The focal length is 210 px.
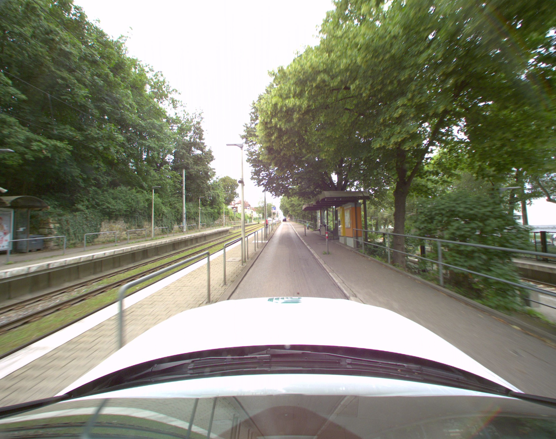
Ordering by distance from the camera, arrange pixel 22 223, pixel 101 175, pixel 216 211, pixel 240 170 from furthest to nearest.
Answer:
1. pixel 216 211
2. pixel 101 175
3. pixel 22 223
4. pixel 240 170

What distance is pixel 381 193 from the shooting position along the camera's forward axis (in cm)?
1380

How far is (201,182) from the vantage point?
1120 inches

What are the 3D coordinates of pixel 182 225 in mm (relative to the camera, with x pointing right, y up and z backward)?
(-11817, -828, -24812)

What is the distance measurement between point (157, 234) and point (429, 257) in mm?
22349

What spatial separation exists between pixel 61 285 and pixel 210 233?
16514 millimetres

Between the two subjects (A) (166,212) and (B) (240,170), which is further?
(A) (166,212)

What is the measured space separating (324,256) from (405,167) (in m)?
4.84

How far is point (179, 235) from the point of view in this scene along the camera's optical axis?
20.6m

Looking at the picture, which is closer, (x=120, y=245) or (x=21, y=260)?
(x=21, y=260)

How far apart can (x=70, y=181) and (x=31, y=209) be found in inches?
112

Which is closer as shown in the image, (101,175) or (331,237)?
(331,237)

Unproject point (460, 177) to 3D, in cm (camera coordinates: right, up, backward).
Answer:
(633, 142, -735)

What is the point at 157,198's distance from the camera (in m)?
20.0

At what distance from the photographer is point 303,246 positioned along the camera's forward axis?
1157cm

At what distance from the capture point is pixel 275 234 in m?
19.8

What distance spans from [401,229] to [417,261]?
5.32 feet

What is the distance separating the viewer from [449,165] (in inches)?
309

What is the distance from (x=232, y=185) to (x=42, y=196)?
50.6m

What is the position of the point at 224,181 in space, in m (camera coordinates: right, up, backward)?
(-17.51, 10.94, -62.98)

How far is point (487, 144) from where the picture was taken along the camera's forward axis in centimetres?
536

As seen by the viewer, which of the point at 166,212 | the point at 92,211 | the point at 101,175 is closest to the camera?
the point at 92,211

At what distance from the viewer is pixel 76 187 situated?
51.1 feet
